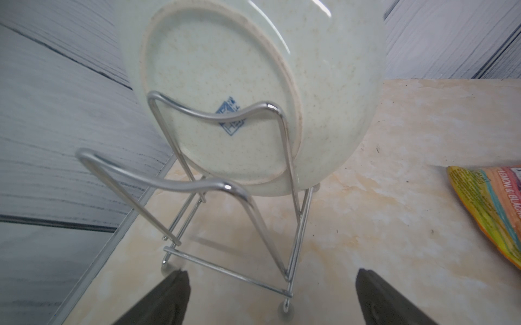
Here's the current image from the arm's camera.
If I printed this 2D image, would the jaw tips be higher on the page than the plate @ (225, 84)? No.
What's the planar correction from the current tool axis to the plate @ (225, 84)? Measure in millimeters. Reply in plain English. The alignment correction needed for the plate @ (225, 84) in the gripper's frame is 21 mm left and 84 mm up.
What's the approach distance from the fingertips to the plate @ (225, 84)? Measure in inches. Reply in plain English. The axial distance from the jaws to the plate @ (225, 84) is 1.7 in.
